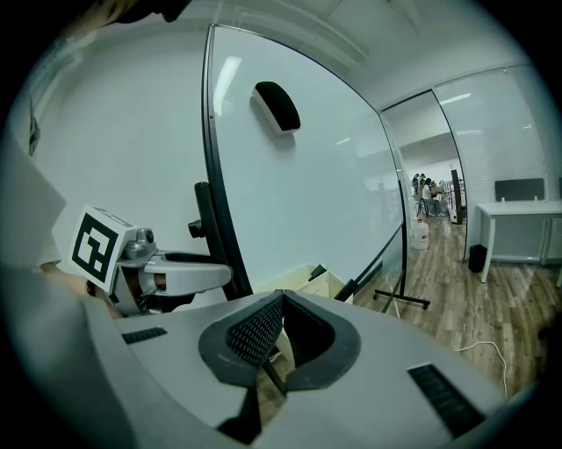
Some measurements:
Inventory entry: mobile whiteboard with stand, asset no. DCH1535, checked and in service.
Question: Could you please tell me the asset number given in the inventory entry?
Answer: DCH1535

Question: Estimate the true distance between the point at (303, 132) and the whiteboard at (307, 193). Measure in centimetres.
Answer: It's about 22.0cm.

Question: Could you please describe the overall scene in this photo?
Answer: This is a wide fisheye view of a bright indoor space, with a gripper's jaws in the foreground and a large whiteboard on a dark-framed stand ahead. Another gripper-like device carrying a black-and-white marker is on the left. On the right, a doorway opens onto a farther area, and a white table stands on a wood-look floor.

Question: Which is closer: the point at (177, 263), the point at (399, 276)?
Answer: Should be the point at (177, 263).

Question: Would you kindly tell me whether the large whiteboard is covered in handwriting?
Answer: No, the whiteboard has no visible handwriting on it.

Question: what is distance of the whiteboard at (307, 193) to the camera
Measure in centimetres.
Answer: Close to 41.7cm.

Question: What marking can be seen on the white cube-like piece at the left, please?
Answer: It has a black-and-white square marker pattern on its face.

